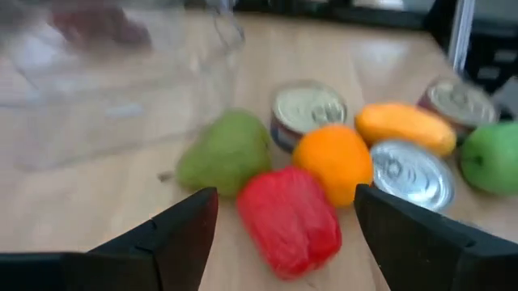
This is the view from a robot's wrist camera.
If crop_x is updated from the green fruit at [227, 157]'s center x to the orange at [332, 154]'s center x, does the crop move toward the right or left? right
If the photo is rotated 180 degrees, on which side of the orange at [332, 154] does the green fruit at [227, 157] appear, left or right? right
